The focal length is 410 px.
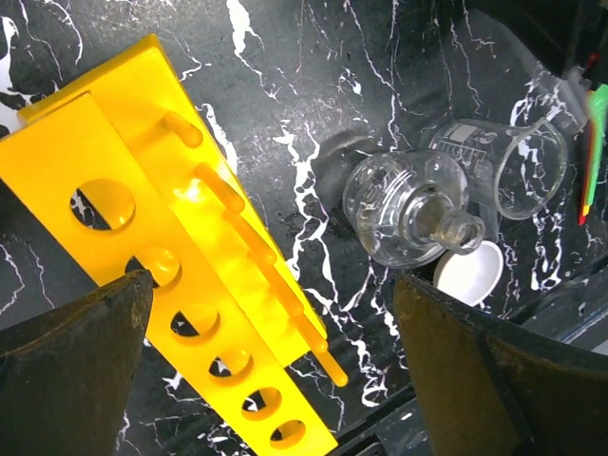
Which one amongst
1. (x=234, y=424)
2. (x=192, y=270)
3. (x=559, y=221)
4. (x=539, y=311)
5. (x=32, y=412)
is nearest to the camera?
(x=32, y=412)

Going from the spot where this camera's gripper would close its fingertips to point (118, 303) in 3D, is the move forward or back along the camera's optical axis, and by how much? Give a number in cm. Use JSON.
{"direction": "back", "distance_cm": 3.3}

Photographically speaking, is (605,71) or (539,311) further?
(539,311)

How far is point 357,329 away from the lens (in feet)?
1.133

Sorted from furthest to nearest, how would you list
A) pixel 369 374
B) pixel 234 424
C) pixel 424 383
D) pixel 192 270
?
pixel 369 374 > pixel 234 424 > pixel 192 270 > pixel 424 383

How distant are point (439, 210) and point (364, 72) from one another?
0.099 metres

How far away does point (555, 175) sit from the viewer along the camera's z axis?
10.77 inches

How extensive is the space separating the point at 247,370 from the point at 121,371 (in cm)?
8.8

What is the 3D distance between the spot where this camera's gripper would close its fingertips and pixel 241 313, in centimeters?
4.2

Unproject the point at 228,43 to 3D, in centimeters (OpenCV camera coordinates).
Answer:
(-4.2, -10.1, 22.4)

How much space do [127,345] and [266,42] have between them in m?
0.182

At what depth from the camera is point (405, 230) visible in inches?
9.81

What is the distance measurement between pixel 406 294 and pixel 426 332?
0.80 inches

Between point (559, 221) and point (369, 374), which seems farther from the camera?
point (559, 221)

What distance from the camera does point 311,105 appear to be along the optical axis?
25.7 cm

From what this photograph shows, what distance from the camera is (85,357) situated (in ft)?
0.312

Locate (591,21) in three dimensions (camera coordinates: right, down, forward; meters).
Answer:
(0.136, -0.098, 0.203)

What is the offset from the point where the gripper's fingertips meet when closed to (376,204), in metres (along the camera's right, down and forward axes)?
(0.055, -0.033, 0.102)

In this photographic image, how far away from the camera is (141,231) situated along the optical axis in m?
0.148

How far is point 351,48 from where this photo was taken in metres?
0.255

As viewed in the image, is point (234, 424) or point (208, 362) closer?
point (208, 362)

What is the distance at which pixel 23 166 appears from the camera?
0.124m

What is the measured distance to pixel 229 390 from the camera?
0.194 m

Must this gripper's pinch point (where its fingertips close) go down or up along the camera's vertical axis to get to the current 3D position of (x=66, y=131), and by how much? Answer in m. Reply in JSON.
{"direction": "up", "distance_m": 0.050}

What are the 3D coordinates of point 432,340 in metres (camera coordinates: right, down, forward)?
(0.035, 0.031, 0.114)

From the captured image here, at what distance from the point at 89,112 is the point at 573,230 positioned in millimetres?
445

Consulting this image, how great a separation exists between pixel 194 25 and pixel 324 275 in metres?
0.187
